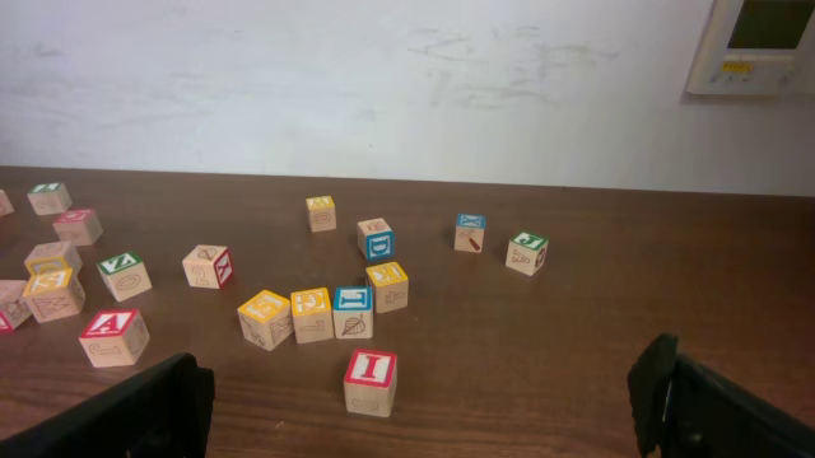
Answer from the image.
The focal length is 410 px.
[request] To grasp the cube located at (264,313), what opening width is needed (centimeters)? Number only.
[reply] 4.7
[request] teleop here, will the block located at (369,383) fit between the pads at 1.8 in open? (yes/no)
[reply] Yes.
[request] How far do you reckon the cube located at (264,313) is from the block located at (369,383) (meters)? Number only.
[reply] 0.108
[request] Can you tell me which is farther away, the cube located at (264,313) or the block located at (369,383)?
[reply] cube
